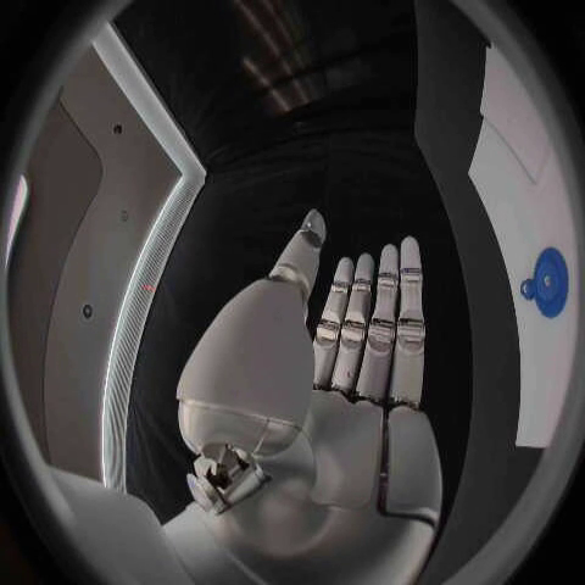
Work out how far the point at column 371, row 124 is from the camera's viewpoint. Approximately 80cm.
